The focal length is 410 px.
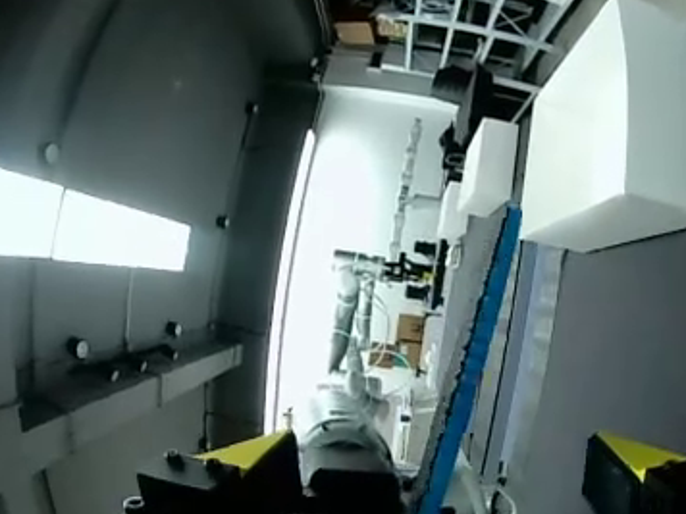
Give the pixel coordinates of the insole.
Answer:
(463, 376)

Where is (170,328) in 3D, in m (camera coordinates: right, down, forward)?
(-1.867, 0.697, 3.995)

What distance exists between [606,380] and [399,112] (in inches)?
181.94

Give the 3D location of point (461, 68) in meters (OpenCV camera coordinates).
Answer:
(1.254, -2.225, 4.203)

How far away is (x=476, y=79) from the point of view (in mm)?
3181

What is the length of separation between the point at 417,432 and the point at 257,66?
15.658 feet

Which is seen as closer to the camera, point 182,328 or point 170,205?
point 170,205

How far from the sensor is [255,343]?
4.87 meters

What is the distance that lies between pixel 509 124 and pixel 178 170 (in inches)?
129.34

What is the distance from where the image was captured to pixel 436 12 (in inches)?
131.12

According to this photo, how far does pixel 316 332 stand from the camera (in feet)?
15.59

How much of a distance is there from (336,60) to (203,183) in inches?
91.66

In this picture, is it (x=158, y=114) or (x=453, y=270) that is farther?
(x=158, y=114)

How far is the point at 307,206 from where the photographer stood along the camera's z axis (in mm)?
4901

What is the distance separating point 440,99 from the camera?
14.347 feet

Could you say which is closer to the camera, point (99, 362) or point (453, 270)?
point (453, 270)

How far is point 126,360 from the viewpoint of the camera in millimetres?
3187

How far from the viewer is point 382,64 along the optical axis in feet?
15.33
